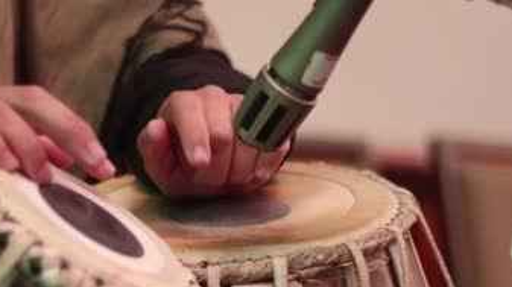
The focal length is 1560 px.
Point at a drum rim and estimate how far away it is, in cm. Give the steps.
Location: (306, 249)
Edge pixels: (102, 192), (415, 219)
Apparent span = √((415 − 102)² + (219 − 192)²) = 314 px
Actual span ≈ 20.7 cm
Distance from the camera = focal length × actual span ÷ apparent span = 1560 × 20.7 ÷ 314 = 102.8 cm
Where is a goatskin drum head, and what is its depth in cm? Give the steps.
Location: (268, 211)
Edge pixels: (101, 190), (398, 205)
Apparent span = √((398 − 101)² + (205 − 190)²) = 297 px
Actual span ≈ 21.3 cm
Distance from the camera = focal length × actual span ÷ apparent span = 1560 × 21.3 ÷ 297 = 111.9 cm
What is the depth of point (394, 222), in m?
1.078
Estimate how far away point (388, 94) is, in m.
1.659
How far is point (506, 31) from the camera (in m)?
1.629
